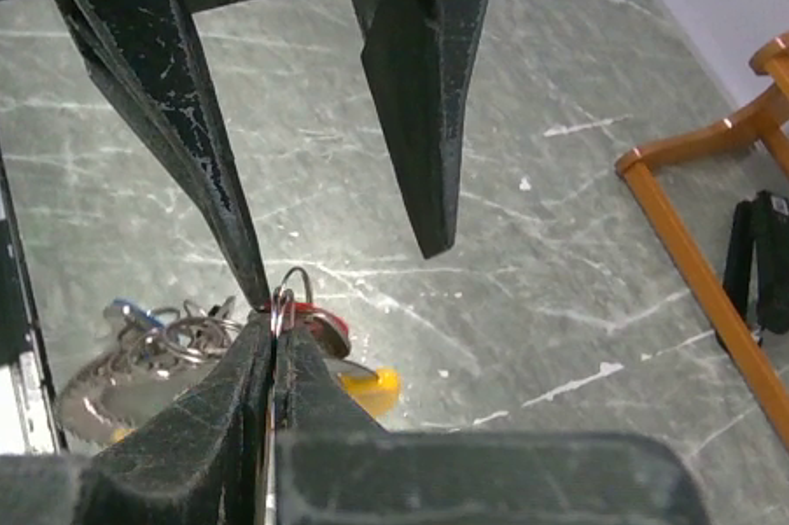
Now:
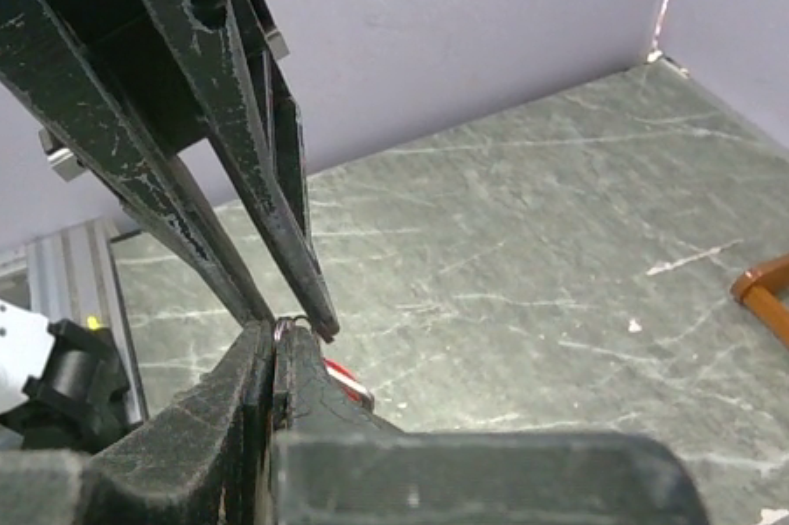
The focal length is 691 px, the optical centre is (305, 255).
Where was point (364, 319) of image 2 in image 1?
[263, 138]
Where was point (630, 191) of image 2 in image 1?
[543, 47]
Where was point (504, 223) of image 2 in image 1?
hidden
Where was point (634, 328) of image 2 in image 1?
[524, 186]
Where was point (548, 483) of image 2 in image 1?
on the gripper
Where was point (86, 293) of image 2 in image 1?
out of view
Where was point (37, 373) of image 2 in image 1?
out of view
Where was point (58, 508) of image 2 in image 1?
on the gripper
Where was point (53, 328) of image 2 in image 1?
out of view
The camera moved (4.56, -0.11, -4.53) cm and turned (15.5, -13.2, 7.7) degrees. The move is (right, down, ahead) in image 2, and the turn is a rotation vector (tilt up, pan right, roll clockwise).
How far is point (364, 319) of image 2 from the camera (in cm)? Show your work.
Match in image 1: (263, 138)
Lens distortion: small
With the camera's turn undone = (263, 138) rotated by (-15.5, 13.2, -7.7) degrees = (421, 322)
Parallax in x = 421 - 364 = 57 px
Pixels from centre = 421 - 305 = 116 px
Depth = (focal length × move right - pixels from centre × move ahead) / parallax = (691 × 4.56 - 116 × (-4.53)) / 57 = (3150.96 - (-525.48)) / 57 = 3676.44 / 57 = 64.5 cm
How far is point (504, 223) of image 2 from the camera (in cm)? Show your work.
Match in image 1: hidden, so can't triangulate
Estimated depth ≈ 71.3 cm
